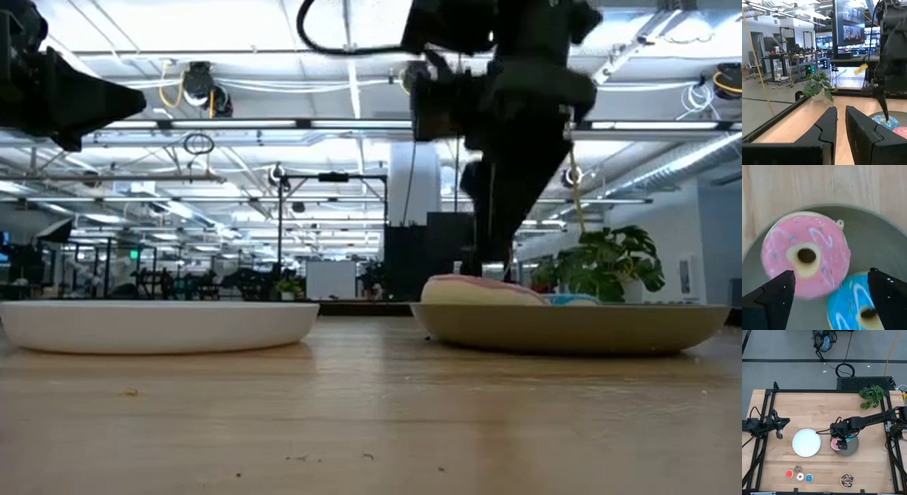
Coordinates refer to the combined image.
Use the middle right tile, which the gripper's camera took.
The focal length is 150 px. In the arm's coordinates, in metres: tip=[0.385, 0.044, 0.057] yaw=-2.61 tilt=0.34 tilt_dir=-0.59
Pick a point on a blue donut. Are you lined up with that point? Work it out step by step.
Blue donut: pixel (854, 305)
Spot straight below the gripper: (832, 269)
Offset right in the picture ≈ 0.020 m
Offset up in the picture ≈ -0.034 m
Picture right, in the arm's axes = (cos(yaw), sin(yaw)) = (cos(-2.61), sin(-2.61)) = (-0.862, -0.507)
Picture up, in the arm's axes = (-sin(yaw), cos(yaw)) = (0.507, -0.862)
Move = offset right × picture right + offset up × picture up = 0.020 × (-0.862, -0.507) + (-0.034) × (0.507, -0.862) = (-0.034, 0.019) m
Target = tip + move = (0.385, 0.044) + (-0.034, 0.019) = (0.351, 0.063) m
Distance to move = √((-0.034)² + 0.019²) = 0.039 m
Lined up (within 0.02 m)? 0.039 ≥ 0.02, so no
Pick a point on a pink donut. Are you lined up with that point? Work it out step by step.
Pink donut: pixel (805, 255)
Spot straight below the gripper: (832, 269)
Offset right in the picture ≈ -0.023 m
Offset up in the picture ≈ 0.011 m
Picture right, in the arm's axes = (cos(yaw), sin(yaw)) = (cos(-2.61), sin(-2.61)) = (-0.862, -0.507)
Picture up, in the arm's axes = (-sin(yaw), cos(yaw)) = (0.507, -0.862)
Move = offset right × picture right + offset up × picture up = -0.023 × (-0.862, -0.507) + 0.011 × (0.507, -0.862) = (0.025, 0.002) m
Target = tip + move = (0.385, 0.044) + (0.025, 0.002) = (0.410, 0.046) m
Distance to move = √(0.025² + 0.002²) = 0.025 m
Lined up (within 0.02 m)? 0.025 ≥ 0.02, so no
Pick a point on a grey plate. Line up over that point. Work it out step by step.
Grey plate: pixel (898, 252)
Spot straight below the gripper: (832, 269)
Offset right in the picture ≈ 0.065 m
Offset up in the picture ≈ 0.012 m
Picture right, in the arm's axes = (cos(yaw), sin(yaw)) = (cos(-2.61), sin(-2.61)) = (-0.862, -0.507)
Picture up, in the arm's axes = (-sin(yaw), cos(yaw)) = (0.507, -0.862)
Move = offset right × picture right + offset up × picture up = 0.065 × (-0.862, -0.507) + 0.012 × (0.507, -0.862) = (-0.050, -0.043) m
Target = tip + move = (0.385, 0.044) + (-0.050, -0.043) = (0.335, 0.001) m
Distance to move = √((-0.050)² + (-0.043)²) = 0.066 m
Lined up already (within 0.02 m)? 0.066 ≥ 0.02, so no
